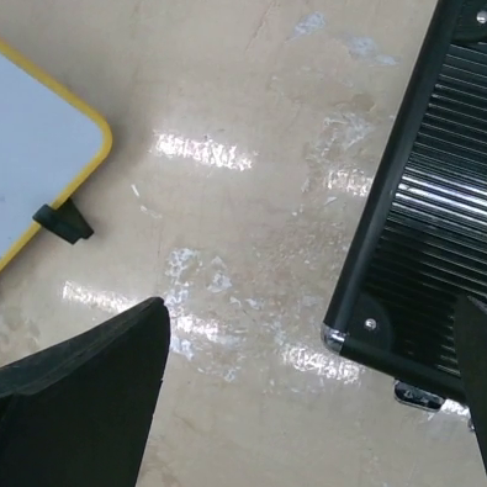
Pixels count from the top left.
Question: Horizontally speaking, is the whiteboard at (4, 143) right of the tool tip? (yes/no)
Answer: No

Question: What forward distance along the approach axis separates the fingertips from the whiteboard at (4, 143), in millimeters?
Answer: Around 150 mm

